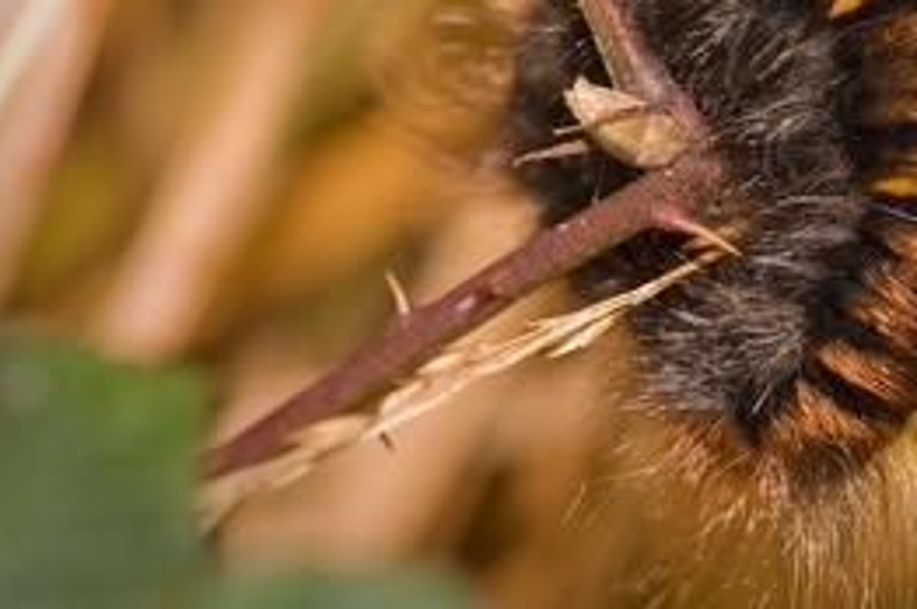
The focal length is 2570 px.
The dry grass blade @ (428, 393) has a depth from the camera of 148 mm.
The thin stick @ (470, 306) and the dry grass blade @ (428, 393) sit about 17 mm from each other.
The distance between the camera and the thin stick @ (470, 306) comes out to 133 mm.
